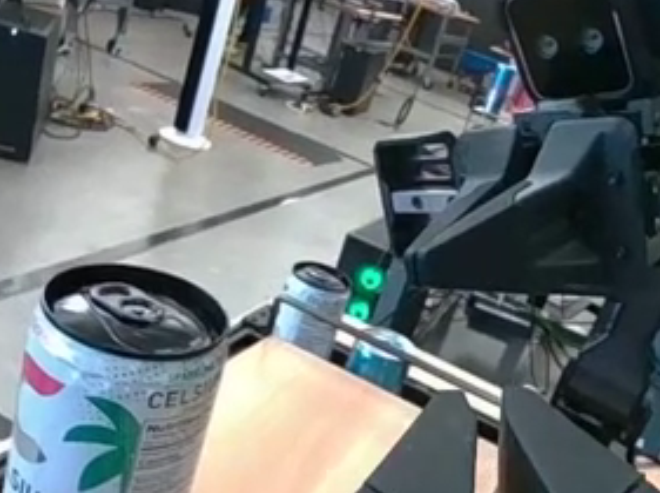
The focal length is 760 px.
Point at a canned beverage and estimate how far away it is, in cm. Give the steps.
Pixel: (123, 365)
Endpoints: (17, 414), (200, 444)
Span in the image = √((200 - 17)² + (444 - 414)²) = 185 px
Physical span ≈ 5.2 cm
Depth = focal length · physical span / span in the image = 760 · 5.2 / 185 = 21.4 cm
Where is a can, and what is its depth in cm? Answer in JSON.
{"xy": [315, 287], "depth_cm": 64.9}
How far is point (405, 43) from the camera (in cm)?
576.8
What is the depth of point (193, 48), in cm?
431.8
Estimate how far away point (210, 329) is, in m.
0.235
